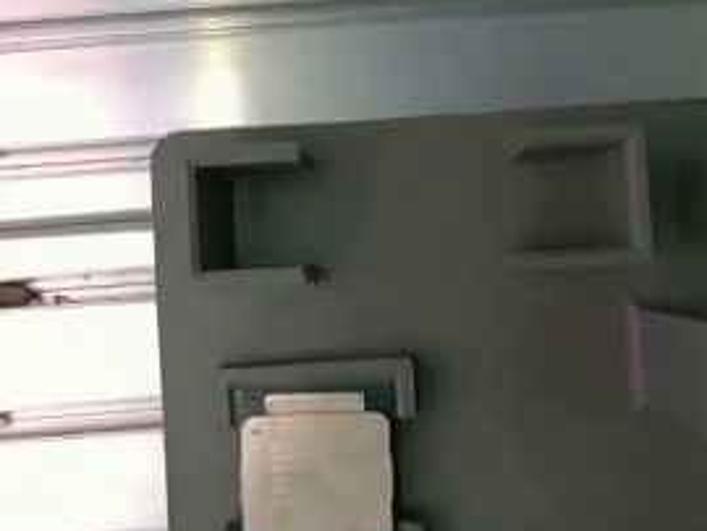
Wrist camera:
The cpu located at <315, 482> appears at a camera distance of 30.2 centimeters.
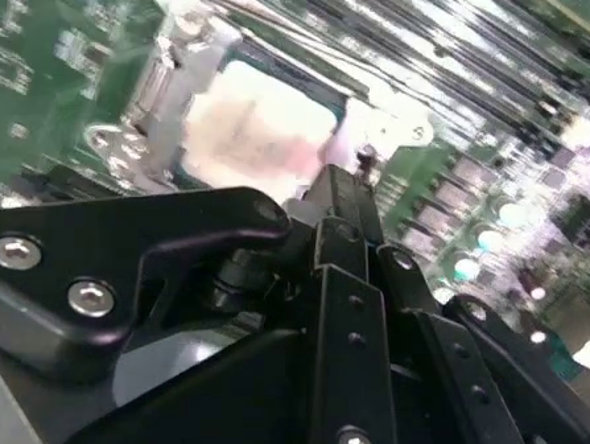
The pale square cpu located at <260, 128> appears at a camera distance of 17.4 centimeters.
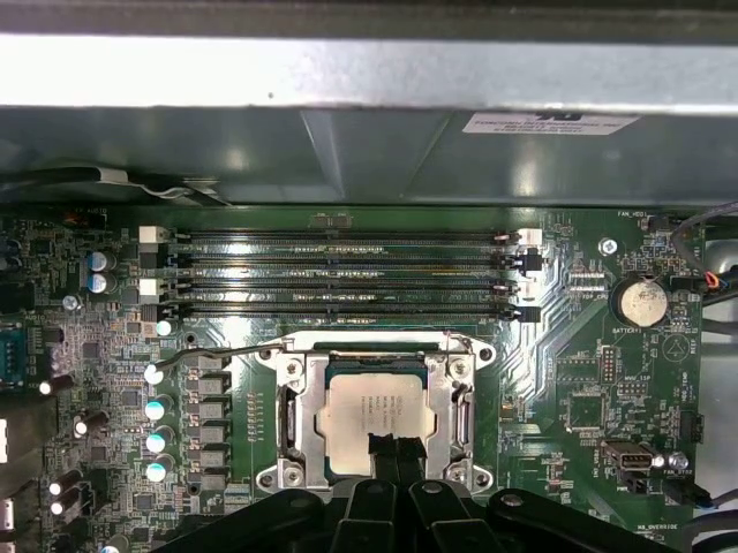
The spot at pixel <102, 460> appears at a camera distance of 19.9 centimeters.
